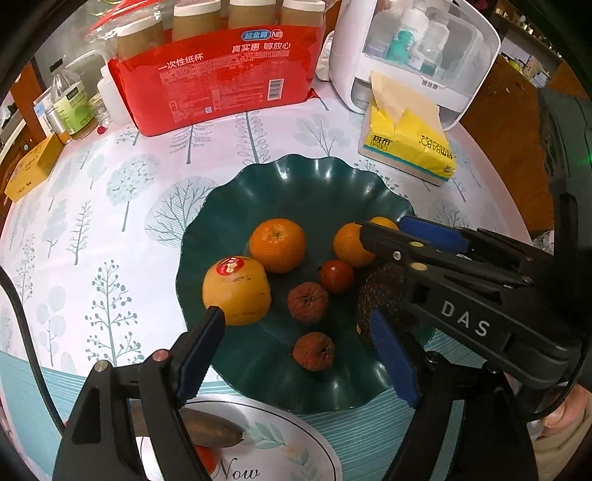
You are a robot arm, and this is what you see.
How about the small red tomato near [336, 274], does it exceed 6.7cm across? No.
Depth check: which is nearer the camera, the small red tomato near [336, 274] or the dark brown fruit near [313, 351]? The dark brown fruit, by the look of it.
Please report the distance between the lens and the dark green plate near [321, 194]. That's 233mm.
